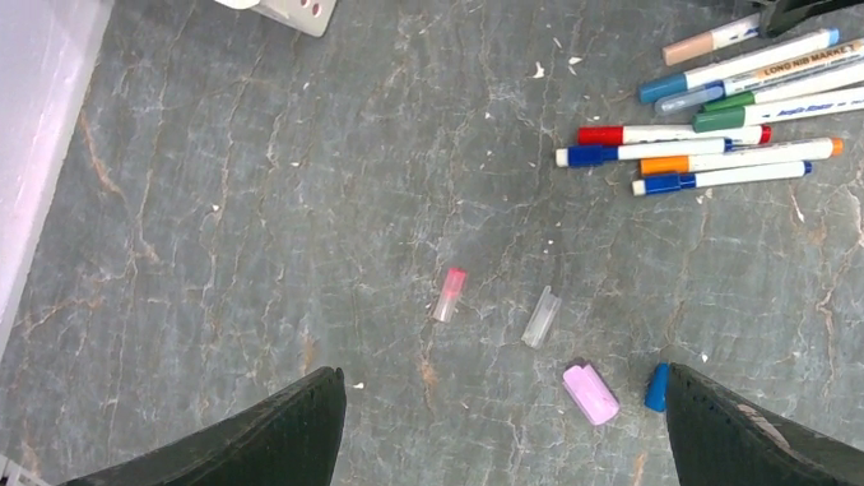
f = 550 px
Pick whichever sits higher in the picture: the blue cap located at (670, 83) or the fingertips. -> The blue cap located at (670, 83).
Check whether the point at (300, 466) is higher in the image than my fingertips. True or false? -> False.
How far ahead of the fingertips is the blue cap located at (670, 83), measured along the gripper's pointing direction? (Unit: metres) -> 0.257 m.
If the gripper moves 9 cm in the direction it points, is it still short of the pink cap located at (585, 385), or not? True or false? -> True.
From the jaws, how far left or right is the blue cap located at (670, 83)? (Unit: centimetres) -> Right 10.8 cm.
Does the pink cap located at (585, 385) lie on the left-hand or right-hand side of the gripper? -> Right.
